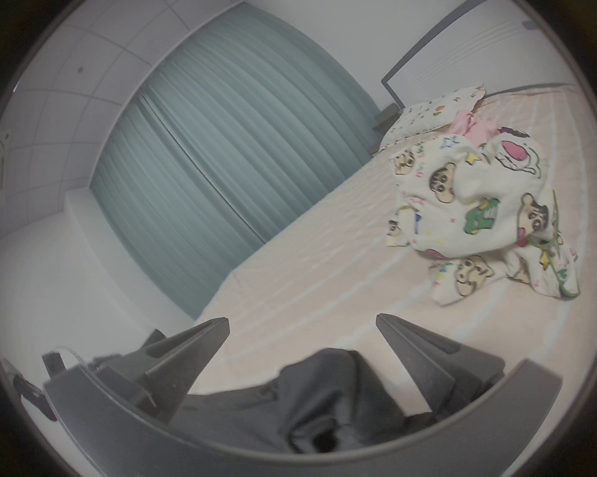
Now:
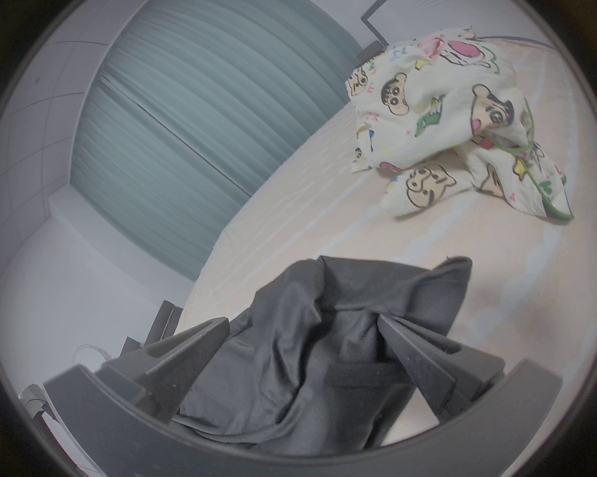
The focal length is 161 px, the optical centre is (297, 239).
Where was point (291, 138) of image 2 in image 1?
[306, 189]
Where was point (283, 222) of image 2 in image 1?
[309, 285]
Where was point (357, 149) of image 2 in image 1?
[391, 222]
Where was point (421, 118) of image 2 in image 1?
[470, 213]
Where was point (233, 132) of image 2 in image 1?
[256, 178]
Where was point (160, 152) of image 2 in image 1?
[183, 183]
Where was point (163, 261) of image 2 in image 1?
[163, 288]
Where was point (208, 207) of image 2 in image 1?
[219, 246]
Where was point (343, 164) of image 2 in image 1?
[374, 234]
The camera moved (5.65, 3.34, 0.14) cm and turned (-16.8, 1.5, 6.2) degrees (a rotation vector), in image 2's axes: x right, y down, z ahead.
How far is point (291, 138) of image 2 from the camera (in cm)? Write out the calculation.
Same point in image 1: (306, 189)
Lens distortion: too large to triangulate
Estimated depth ≈ 125.6 cm
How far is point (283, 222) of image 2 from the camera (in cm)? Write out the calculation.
Same point in image 1: (309, 285)
Lens distortion: small
Without the rotation = (309, 285) rotated by (16.8, -1.5, -6.2) degrees = (307, 235)
Shift in x = 307 − 283 = 24 px
Pixels from centre = 307 − 297 = 10 px
Depth = (focal length × move right − pixels from centre × move ahead) ÷ shift = (161 × 5.65 − 10 × 0.14) ÷ 24 = (909.65 − 1.4) ÷ 24 = 908.25 ÷ 24 = 37.8 cm
